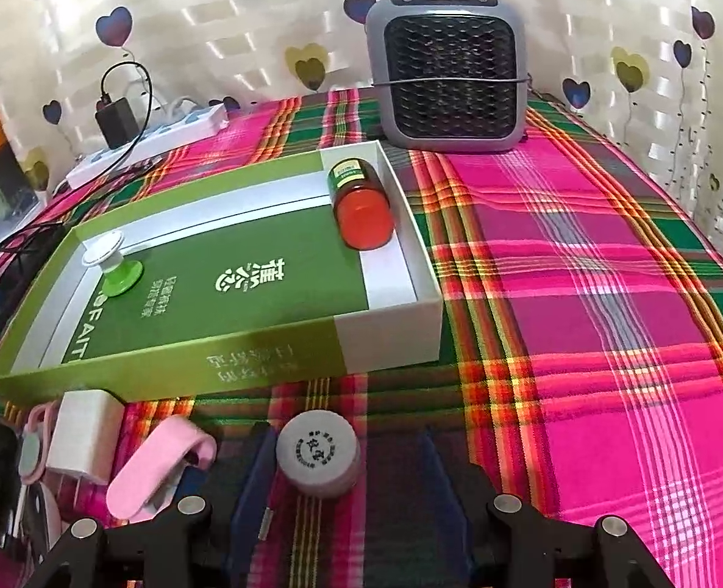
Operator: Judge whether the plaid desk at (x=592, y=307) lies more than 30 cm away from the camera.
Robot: Nope
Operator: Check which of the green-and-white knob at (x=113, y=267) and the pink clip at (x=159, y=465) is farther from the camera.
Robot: The green-and-white knob
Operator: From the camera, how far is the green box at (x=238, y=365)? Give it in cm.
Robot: 13.5 cm
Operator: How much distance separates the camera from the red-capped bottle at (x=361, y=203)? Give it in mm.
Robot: 184 mm
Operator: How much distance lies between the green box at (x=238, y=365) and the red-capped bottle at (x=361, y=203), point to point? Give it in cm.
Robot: 9.9 cm
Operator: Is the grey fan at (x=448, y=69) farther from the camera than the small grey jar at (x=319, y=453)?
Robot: Yep
